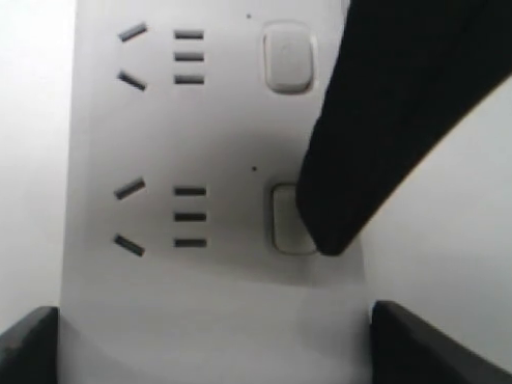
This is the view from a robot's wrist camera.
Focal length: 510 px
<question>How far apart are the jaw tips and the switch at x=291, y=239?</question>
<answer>Around 3.5 cm to the switch at x=291, y=239.</answer>
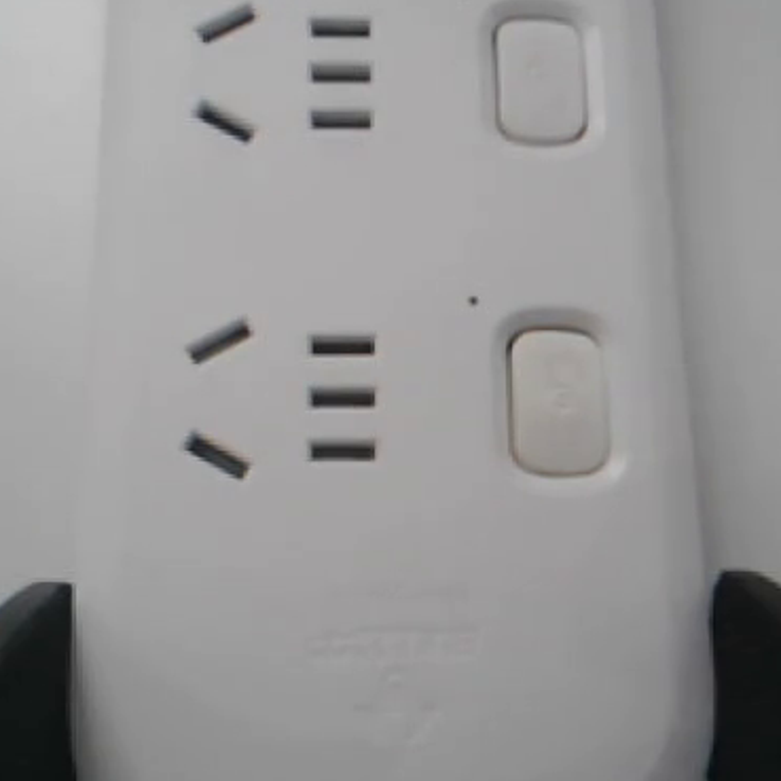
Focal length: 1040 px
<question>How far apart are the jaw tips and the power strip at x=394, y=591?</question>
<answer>Around 1.9 cm to the power strip at x=394, y=591.</answer>
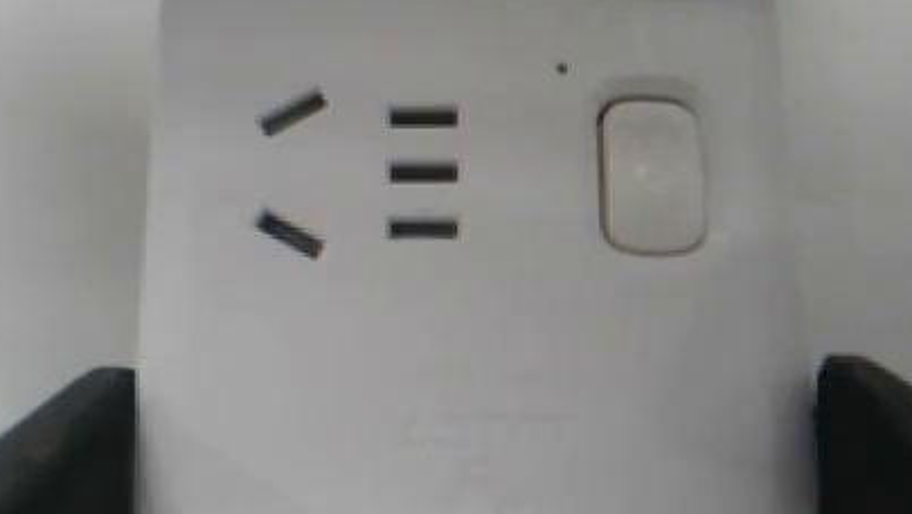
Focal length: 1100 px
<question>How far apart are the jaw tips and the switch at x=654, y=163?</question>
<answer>Around 4.0 cm to the switch at x=654, y=163.</answer>
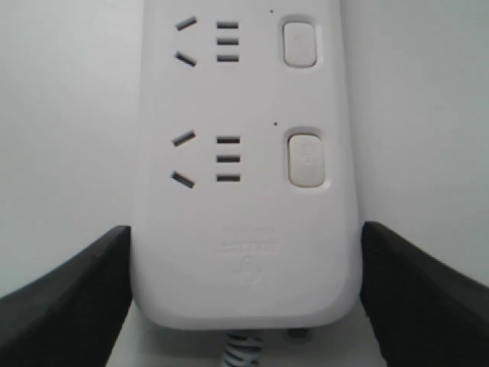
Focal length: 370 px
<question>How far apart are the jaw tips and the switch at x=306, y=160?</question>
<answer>Around 3.9 cm to the switch at x=306, y=160.</answer>
